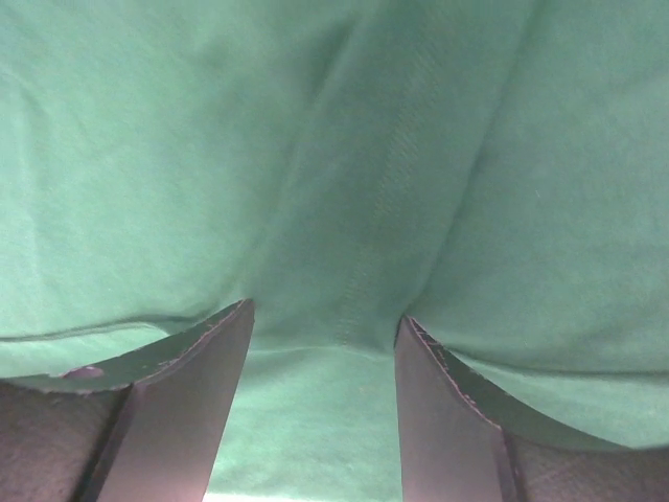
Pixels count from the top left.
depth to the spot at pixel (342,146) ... 15.0 cm
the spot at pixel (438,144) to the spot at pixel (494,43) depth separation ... 2.1 cm
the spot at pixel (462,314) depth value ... 16.8 cm
